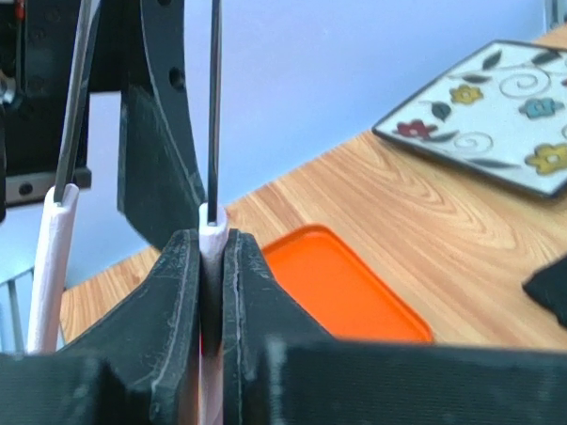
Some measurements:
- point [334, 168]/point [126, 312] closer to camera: point [126, 312]
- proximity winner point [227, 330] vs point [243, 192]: point [227, 330]
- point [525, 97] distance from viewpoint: 658 mm
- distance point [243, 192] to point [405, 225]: 234 mm
